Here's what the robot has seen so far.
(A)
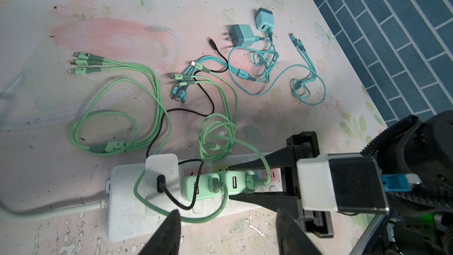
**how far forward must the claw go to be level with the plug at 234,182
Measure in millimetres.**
81

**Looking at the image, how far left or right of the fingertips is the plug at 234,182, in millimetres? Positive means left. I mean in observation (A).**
-10

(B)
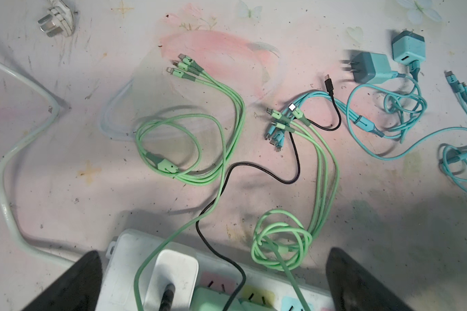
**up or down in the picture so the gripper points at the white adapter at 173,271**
down

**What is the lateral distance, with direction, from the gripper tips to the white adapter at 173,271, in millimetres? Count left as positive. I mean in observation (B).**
27

